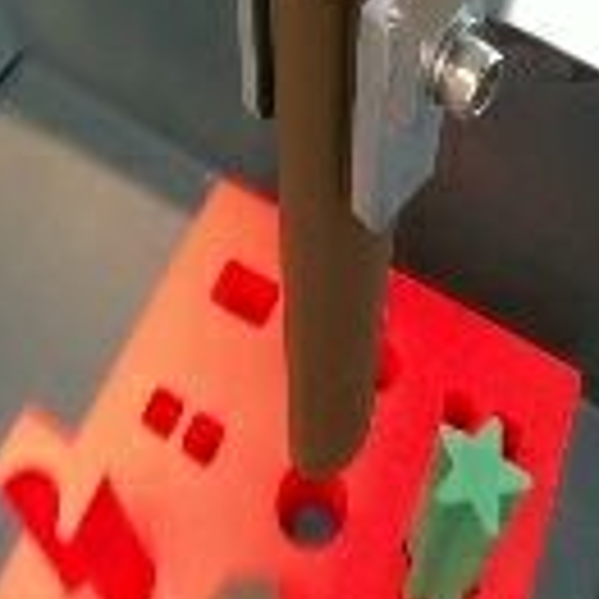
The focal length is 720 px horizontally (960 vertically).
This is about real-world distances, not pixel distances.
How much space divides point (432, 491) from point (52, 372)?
10.26 inches

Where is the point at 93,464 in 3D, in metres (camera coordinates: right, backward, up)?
(-0.075, -0.262, -0.045)

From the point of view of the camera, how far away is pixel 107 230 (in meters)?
0.486

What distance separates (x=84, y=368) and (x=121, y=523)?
0.173 metres

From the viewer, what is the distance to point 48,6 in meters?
0.511

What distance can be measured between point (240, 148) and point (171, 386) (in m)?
0.153

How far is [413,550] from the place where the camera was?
31.8cm

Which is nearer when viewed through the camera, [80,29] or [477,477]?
[477,477]

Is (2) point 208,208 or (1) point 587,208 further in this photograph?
(2) point 208,208

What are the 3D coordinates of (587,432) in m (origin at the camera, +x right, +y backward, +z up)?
(0.173, -0.428, -0.060)

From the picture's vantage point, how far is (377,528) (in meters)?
0.355

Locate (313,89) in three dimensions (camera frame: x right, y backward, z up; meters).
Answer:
(0.003, -0.137, 0.031)

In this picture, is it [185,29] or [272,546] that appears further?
[185,29]

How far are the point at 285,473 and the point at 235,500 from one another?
0.089ft

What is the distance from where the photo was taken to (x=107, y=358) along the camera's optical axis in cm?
44.8

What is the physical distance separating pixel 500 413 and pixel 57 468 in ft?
0.753

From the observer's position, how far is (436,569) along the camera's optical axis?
11.95 inches

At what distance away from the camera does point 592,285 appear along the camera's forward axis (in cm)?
40.1

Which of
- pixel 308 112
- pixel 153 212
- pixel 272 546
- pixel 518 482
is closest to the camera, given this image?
pixel 308 112

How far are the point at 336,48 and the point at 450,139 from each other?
28.9 centimetres

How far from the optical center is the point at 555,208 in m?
0.392

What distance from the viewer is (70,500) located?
0.839 feet

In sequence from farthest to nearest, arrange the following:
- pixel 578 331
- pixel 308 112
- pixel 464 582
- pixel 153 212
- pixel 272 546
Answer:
pixel 153 212
pixel 578 331
pixel 272 546
pixel 464 582
pixel 308 112
